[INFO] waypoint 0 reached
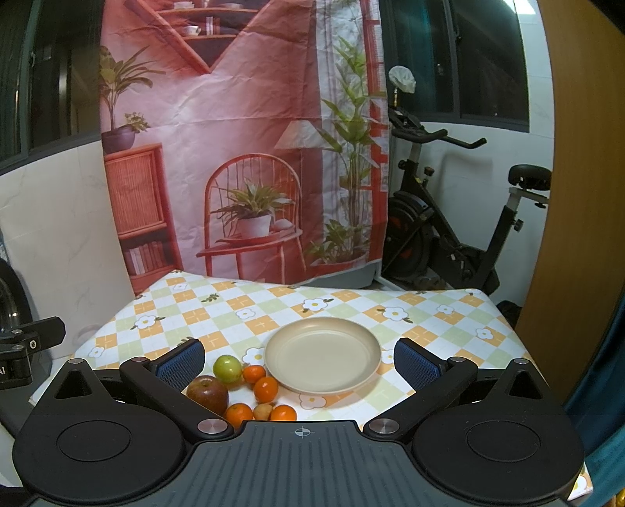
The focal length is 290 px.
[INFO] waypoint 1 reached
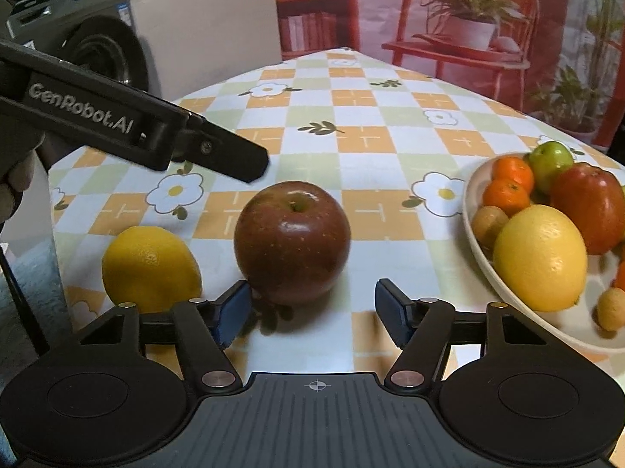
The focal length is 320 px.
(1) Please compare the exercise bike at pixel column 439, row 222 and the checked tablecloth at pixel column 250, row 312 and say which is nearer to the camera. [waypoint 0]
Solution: the checked tablecloth
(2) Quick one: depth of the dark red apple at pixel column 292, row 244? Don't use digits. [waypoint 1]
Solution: six inches
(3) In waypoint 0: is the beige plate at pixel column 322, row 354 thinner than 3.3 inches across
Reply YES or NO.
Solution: NO
